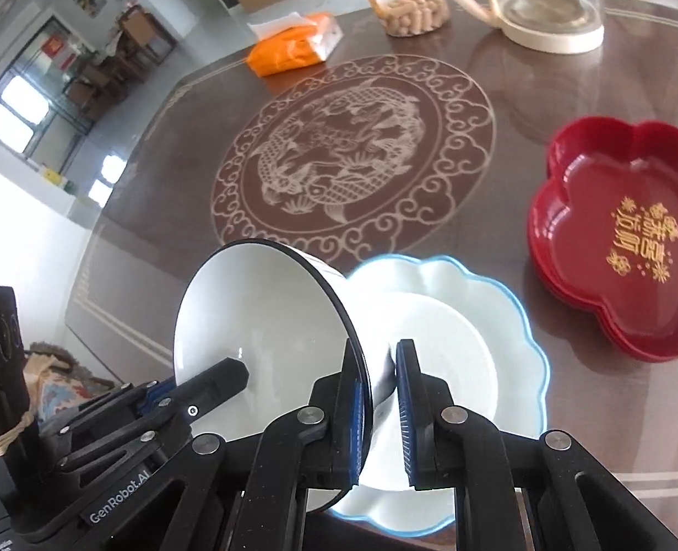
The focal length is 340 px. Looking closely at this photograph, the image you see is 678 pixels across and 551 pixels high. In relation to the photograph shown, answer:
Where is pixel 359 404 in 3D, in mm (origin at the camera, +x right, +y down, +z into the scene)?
(5, 32, 80)

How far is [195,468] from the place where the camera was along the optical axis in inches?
2.19

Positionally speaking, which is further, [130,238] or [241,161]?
[130,238]

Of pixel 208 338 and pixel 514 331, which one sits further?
pixel 514 331

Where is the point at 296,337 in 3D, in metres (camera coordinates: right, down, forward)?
(-0.018, 0.027, 0.145)

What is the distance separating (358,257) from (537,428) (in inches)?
7.85

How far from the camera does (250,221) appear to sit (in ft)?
1.236

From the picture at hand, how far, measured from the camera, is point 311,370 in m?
0.141

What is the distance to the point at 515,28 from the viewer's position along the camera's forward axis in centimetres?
28.1

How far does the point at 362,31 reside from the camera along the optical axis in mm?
444

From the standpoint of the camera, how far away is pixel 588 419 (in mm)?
167

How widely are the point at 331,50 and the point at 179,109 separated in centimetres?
40.9

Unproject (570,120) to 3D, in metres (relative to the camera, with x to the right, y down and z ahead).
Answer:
(0.216, -0.146, 0.242)

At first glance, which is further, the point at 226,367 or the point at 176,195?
the point at 176,195

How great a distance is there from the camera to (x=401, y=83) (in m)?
0.355

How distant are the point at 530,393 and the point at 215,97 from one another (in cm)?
69.0

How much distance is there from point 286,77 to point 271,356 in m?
0.487

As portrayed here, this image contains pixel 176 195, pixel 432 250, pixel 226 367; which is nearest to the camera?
pixel 226 367

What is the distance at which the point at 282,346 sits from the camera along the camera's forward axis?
148 mm

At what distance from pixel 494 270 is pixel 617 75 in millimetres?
282

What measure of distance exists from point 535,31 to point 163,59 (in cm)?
463.1

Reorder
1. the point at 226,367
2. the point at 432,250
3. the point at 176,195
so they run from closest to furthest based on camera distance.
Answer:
1. the point at 226,367
2. the point at 432,250
3. the point at 176,195

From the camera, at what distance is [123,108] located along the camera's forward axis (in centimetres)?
318.1
